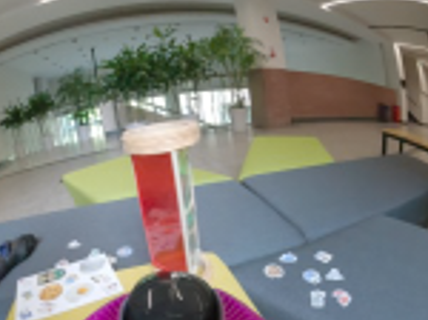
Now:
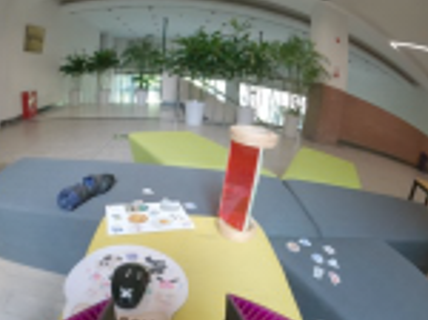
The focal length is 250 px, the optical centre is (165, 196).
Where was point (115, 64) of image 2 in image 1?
[51, 106]
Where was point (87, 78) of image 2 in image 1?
[27, 127]
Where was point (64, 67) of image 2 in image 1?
[3, 121]
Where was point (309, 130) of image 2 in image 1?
[259, 118]
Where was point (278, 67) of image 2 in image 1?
[211, 64]
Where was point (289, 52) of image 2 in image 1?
[220, 46]
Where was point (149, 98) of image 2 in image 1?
[93, 132]
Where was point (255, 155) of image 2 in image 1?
[168, 163]
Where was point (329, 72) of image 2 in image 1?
[265, 54]
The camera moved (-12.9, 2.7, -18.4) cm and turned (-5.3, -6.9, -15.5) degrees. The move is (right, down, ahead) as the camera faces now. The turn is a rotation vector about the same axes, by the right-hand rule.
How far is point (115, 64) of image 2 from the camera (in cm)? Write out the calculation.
Same point in image 1: (51, 106)
Lens distortion: too large to triangulate
Depth by eye ≈ 551.5 cm
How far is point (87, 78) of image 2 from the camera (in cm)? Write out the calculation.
Same point in image 1: (27, 127)
Lens distortion: too large to triangulate
Depth by eye ≈ 576.9 cm
